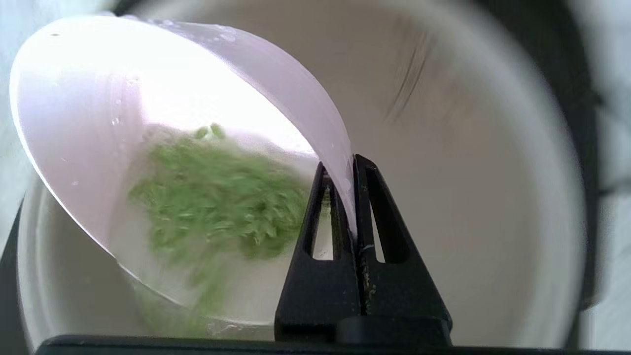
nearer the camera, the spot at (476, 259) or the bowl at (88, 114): bowl at (88, 114)
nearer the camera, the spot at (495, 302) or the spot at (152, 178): spot at (152, 178)
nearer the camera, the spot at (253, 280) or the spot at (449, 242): spot at (253, 280)
